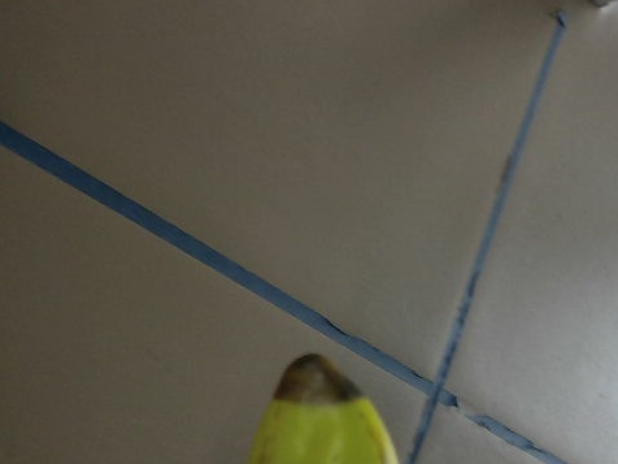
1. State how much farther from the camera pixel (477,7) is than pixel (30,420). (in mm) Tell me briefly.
147 millimetres.
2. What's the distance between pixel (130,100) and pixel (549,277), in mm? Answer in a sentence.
The distance is about 309 millimetres.
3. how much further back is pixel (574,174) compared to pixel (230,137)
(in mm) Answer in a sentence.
That's about 132 millimetres.
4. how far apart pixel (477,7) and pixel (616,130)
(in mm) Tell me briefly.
Just about 158 millimetres.
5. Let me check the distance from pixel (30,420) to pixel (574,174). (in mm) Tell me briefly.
393 millimetres
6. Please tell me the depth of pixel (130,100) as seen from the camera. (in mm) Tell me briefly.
Around 298 millimetres.
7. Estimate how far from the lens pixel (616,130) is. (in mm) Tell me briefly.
482 millimetres or so.
